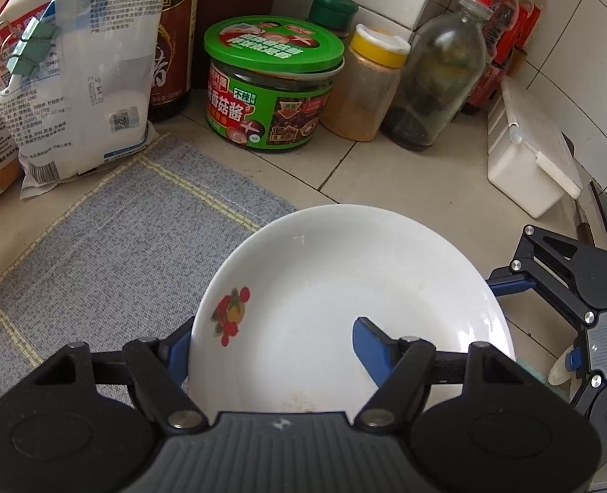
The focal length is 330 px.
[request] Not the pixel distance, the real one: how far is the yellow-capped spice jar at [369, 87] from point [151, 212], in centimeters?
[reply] 19.2 centimeters
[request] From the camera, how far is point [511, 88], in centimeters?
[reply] 35.5 centimeters
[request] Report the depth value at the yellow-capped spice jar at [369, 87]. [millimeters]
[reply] 241 millimeters
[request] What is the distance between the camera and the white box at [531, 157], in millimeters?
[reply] 264 millimeters
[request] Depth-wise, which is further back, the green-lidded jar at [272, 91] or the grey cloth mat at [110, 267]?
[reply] the green-lidded jar
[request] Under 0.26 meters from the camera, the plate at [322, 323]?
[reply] yep
